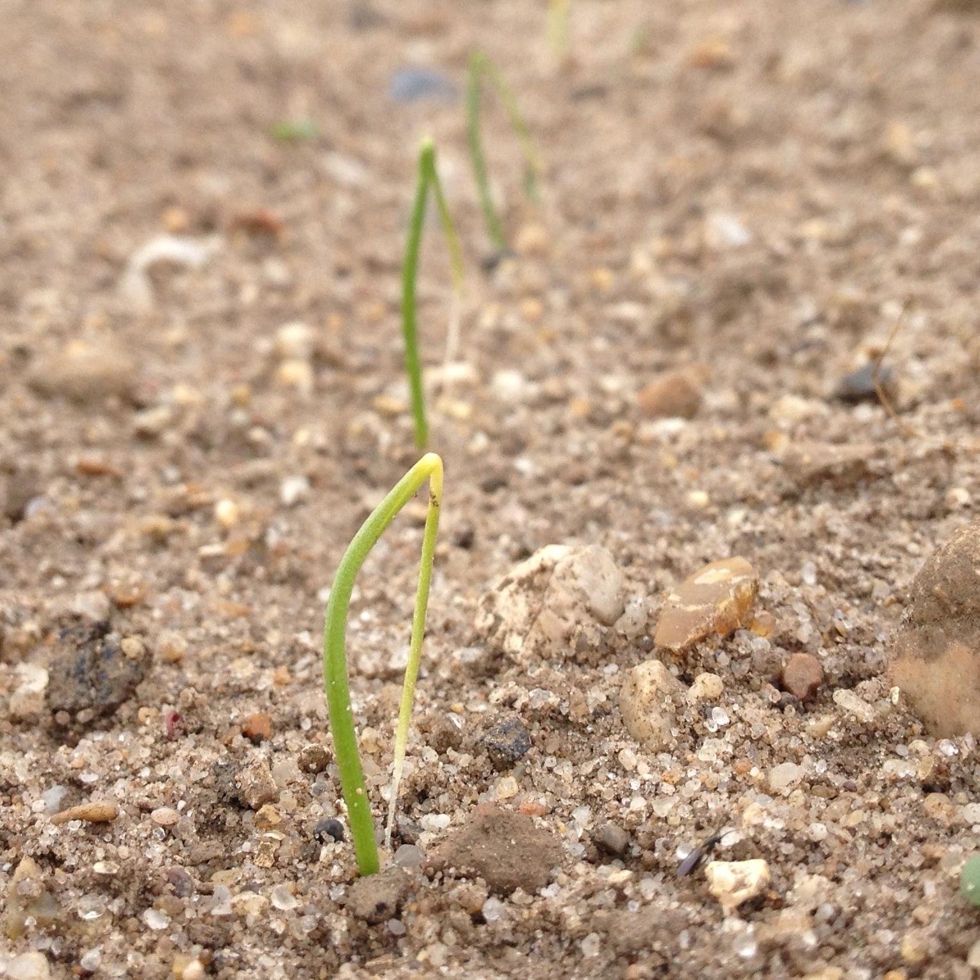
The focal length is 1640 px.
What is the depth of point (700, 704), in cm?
16.9
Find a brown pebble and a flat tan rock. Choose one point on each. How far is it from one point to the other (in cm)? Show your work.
Brown pebble: at (500, 850), depth ≈ 15.9 cm
Flat tan rock: at (708, 604), depth ≈ 17.4 cm
Offset in the image plane ≈ 3.2 cm
Depth offset = 17.4 - 15.9 = 1.5 cm
Distance = √(offset in the image plane² + depth offset²) = √(3.2² + 1.5²) = 3.5 cm
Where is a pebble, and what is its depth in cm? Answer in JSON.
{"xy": [552, 602], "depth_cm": 17.6}
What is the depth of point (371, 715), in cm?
17.6
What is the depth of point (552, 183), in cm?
27.2
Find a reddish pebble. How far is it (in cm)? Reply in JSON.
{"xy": [671, 397], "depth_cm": 21.5}
